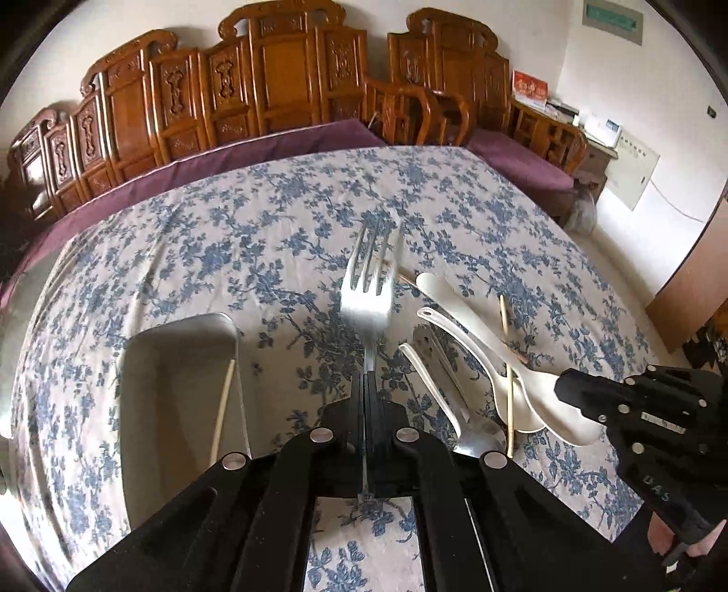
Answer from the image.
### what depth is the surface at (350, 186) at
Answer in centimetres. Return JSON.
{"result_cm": 44}

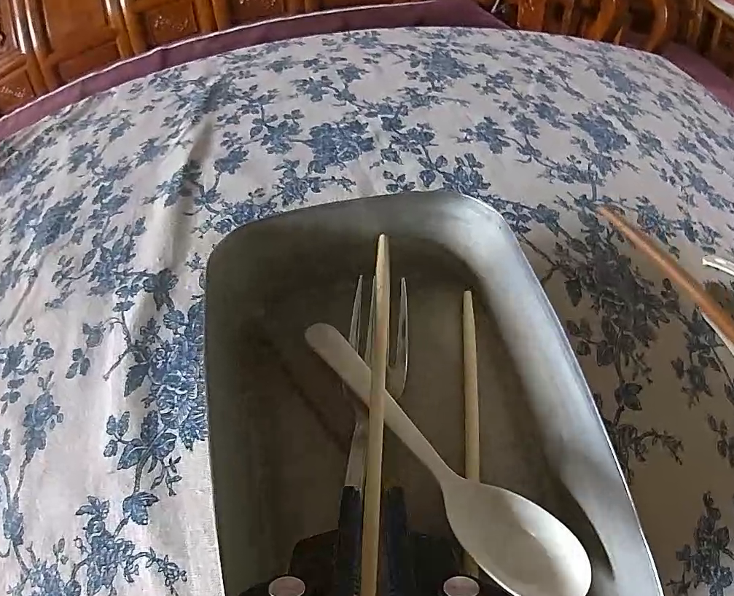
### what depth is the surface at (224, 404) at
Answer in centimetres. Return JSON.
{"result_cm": 15}

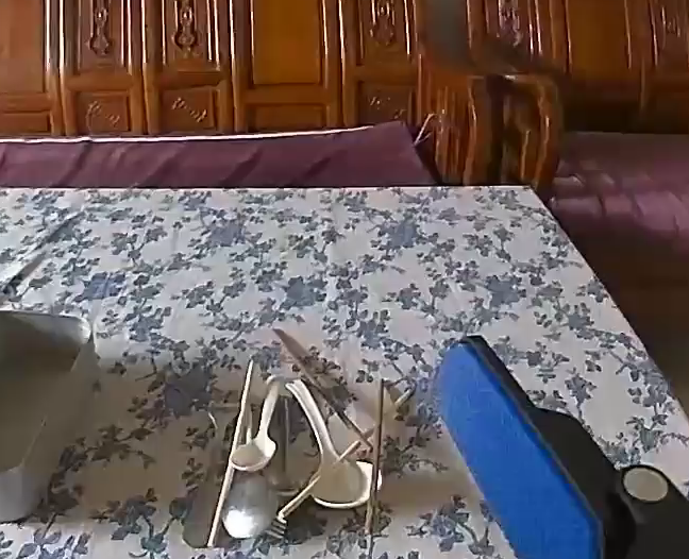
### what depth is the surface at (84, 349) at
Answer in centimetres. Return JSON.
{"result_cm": 53}

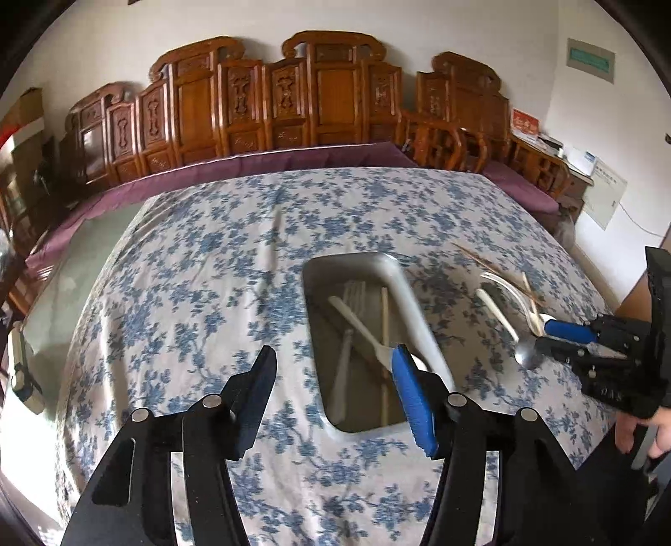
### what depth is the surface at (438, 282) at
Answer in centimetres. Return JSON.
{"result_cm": 37}

